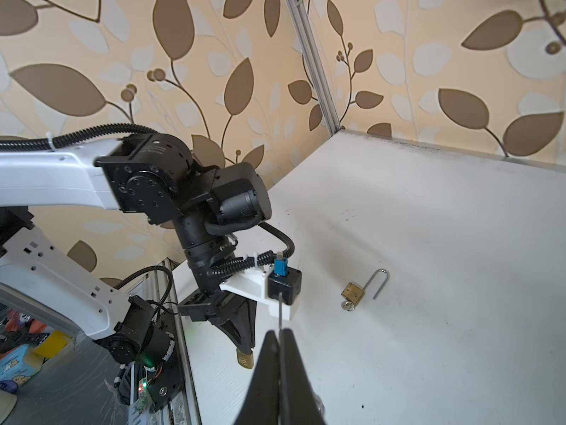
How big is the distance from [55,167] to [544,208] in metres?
0.660

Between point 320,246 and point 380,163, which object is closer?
point 320,246

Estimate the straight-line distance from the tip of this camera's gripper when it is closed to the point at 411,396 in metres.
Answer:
0.312

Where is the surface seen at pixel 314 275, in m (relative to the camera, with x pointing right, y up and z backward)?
(0.064, -0.119, -0.485)

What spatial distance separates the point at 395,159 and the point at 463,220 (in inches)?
9.48

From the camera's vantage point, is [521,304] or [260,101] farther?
[260,101]

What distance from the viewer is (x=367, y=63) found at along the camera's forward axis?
0.628 meters

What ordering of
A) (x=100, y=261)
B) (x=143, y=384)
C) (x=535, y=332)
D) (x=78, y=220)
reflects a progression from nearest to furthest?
(x=535, y=332) < (x=143, y=384) < (x=78, y=220) < (x=100, y=261)

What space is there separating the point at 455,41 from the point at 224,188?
51.1cm

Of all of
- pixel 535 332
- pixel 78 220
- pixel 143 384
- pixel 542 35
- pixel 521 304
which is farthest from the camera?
pixel 78 220

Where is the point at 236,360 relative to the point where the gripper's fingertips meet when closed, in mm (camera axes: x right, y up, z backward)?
(-82, -201, -340)

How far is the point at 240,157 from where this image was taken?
78.2 centimetres

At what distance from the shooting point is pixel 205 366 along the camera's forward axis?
45.5 cm

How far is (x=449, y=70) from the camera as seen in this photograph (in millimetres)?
482

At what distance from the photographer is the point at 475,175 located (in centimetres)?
47.9

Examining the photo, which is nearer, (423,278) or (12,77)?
(423,278)

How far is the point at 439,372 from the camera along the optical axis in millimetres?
307

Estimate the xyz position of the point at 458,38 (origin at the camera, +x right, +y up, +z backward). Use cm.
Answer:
(32.6, 30.4, -43.8)

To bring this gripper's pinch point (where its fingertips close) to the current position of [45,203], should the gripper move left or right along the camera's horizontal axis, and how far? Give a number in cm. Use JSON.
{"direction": "left", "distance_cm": 25.3}

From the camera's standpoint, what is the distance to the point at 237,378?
70 millimetres

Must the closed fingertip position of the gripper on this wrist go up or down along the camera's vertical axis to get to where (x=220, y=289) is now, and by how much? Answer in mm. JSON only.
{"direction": "down", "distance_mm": 38}

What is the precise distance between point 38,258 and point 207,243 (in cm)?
24.7

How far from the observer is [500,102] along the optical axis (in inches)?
17.67

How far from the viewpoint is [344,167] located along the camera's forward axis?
0.692 metres

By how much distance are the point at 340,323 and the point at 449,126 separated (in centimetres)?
49.0

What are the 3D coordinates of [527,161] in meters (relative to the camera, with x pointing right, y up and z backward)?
(0.476, 0.094, -0.466)

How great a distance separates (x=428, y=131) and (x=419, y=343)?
0.489 m
